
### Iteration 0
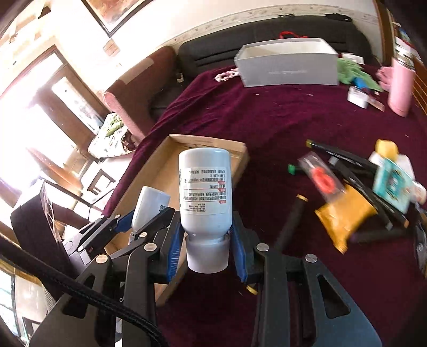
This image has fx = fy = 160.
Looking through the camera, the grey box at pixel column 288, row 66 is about 0.306m away.
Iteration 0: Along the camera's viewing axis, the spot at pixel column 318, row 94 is 0.291m out.
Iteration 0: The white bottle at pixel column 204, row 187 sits 0.086m from the camera.

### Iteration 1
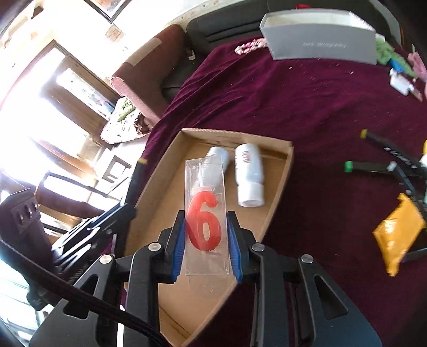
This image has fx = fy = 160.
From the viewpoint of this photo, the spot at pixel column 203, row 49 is 1.138m away.

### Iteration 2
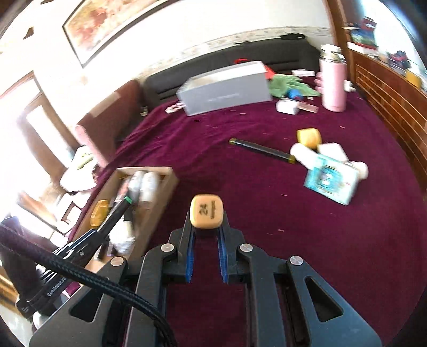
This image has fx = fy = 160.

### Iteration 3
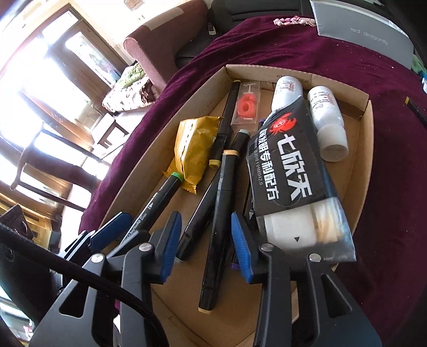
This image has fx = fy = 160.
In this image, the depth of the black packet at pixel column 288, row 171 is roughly 0.087m.
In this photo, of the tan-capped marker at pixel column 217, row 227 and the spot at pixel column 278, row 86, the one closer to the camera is the tan-capped marker at pixel column 217, row 227.
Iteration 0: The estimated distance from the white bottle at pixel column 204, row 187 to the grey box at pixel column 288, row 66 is 0.411m.

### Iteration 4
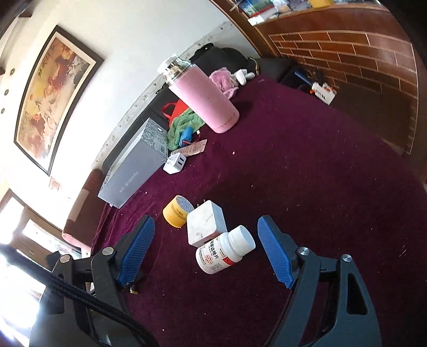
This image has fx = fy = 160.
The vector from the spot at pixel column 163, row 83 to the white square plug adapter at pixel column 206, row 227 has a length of 1.540m.
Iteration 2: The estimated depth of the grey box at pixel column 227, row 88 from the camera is 0.426m.
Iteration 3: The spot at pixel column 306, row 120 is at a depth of 0.090m.
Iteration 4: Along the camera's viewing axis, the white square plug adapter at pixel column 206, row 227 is 0.182m out.
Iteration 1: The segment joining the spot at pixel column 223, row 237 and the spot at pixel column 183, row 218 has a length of 0.028m.
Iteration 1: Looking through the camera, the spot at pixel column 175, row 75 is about 1.149m away.
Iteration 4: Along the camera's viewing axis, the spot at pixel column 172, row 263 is 0.212m out.
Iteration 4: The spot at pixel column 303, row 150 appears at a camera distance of 0.166m.
